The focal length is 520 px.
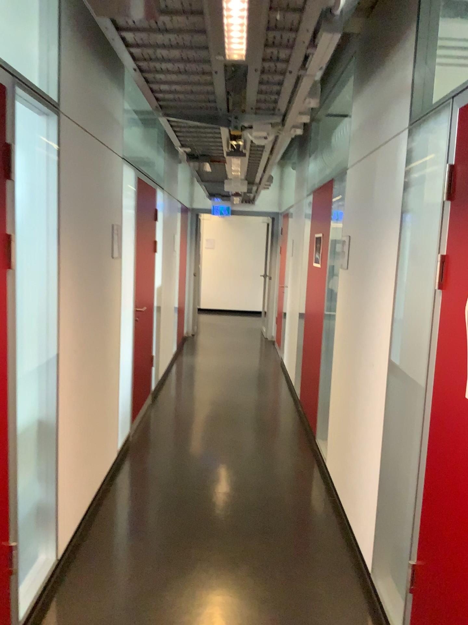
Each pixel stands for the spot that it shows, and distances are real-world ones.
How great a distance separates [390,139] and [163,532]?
238 cm

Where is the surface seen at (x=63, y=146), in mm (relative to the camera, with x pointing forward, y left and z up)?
(2365, 774, 725)

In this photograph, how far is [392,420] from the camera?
2371 millimetres

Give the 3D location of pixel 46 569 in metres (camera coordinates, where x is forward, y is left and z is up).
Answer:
(2.42, 0.87, -1.23)

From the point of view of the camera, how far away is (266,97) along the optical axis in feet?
7.74

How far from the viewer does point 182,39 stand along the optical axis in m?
1.84

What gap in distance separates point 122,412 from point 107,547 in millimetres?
1350

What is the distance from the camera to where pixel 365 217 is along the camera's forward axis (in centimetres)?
296

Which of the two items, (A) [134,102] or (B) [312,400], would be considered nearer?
(A) [134,102]

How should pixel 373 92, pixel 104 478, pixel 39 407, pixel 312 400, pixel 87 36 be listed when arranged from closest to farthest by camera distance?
pixel 39 407, pixel 87 36, pixel 373 92, pixel 104 478, pixel 312 400

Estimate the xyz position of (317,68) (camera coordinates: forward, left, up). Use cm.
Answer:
(199, -32, 91)

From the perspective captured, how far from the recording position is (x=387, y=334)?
238 centimetres

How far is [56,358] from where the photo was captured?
2.35m

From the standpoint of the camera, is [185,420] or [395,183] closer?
[395,183]

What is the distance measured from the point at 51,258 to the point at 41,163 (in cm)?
41

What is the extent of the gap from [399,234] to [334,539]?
1.75m

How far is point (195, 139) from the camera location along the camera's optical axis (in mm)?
3680

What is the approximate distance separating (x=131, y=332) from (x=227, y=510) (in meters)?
1.60

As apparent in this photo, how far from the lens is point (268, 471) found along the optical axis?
3719 millimetres

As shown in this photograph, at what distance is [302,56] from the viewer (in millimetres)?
1886

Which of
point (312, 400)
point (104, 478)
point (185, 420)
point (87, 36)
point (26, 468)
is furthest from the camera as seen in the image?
point (185, 420)

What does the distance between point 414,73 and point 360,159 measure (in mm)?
891

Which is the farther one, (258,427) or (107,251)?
(258,427)
